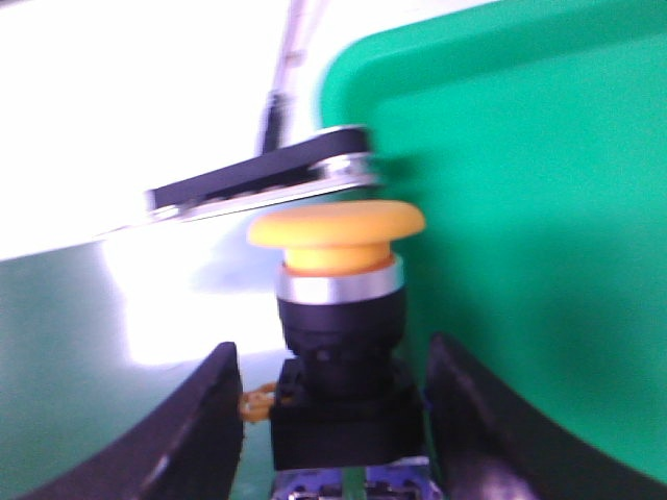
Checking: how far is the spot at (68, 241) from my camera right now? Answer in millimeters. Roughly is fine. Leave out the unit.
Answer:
310
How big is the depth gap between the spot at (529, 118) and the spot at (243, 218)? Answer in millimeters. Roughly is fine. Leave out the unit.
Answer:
47
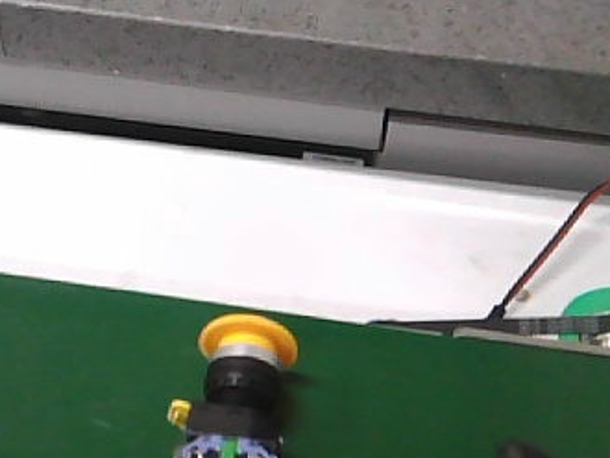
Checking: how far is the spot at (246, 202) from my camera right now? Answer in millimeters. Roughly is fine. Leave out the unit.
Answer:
538
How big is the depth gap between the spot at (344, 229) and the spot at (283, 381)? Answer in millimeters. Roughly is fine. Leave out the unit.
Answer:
162
